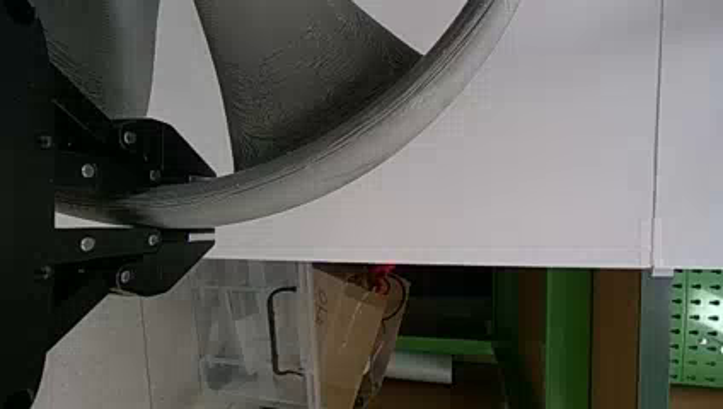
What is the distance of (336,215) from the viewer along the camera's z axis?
0.45 m

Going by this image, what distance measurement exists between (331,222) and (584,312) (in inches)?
14.79

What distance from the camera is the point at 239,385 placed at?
0.86 m

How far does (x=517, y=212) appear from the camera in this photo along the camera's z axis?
0.40 m

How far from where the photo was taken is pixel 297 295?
0.78 m

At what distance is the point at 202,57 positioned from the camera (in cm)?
46.6

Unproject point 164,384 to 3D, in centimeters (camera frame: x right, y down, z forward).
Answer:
(-42.1, 37.4, 77.3)

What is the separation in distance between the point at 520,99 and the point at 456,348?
95.0 cm

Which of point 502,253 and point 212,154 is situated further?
point 212,154

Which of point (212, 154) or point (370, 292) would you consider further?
point (370, 292)

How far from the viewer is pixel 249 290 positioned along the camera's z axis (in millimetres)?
822

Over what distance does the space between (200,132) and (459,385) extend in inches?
40.65

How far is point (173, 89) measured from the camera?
0.48m

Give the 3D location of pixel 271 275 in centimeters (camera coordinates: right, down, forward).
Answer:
(-19.9, 14.7, 80.2)

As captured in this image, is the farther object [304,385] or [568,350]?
[304,385]

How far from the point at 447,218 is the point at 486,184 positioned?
0.06m

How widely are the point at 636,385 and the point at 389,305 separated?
56.7 centimetres

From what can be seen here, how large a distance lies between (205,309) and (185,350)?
99 mm

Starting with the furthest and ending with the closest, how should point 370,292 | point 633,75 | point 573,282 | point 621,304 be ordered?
point 370,292, point 573,282, point 621,304, point 633,75

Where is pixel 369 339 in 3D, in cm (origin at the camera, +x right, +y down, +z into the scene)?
(1.2, 28.1, 78.2)

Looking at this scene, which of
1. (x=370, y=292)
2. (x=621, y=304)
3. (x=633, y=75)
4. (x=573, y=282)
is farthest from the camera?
(x=370, y=292)

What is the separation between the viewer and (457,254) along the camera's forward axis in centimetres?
41.9

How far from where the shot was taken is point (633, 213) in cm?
37.6
